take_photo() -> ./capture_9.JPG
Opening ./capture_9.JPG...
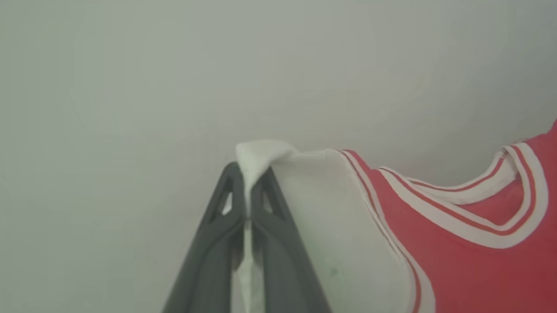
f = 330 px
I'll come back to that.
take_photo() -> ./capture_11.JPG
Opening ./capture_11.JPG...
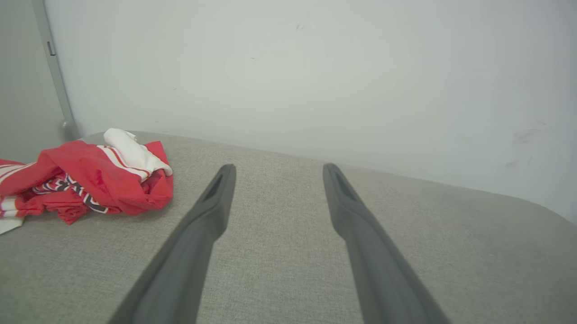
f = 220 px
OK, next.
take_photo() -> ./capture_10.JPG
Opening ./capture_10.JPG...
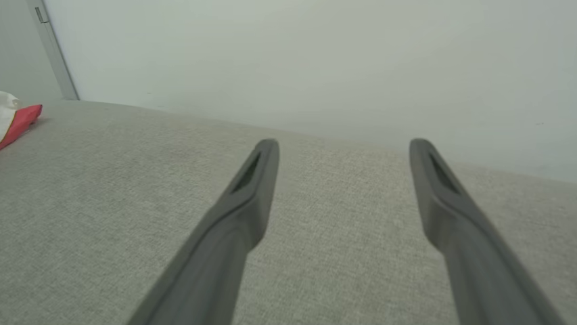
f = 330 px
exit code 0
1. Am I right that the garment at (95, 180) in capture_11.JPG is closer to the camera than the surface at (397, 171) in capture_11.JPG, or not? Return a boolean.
true
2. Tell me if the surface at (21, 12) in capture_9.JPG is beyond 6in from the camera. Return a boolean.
true
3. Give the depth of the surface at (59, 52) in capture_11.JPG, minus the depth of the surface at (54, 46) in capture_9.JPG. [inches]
12.9in
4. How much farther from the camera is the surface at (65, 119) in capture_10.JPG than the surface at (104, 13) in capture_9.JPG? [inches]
8.2in
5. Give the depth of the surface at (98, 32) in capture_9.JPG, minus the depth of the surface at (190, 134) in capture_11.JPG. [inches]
-16.6in
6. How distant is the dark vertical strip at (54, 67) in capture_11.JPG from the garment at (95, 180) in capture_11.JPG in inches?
25.0in
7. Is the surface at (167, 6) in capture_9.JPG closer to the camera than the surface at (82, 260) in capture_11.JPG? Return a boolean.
false
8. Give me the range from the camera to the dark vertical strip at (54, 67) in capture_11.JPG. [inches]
23.3in
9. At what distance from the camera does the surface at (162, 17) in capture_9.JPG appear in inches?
10.8in
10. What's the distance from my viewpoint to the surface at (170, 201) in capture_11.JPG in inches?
11.6in
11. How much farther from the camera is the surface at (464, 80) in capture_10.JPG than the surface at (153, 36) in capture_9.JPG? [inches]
5.6in
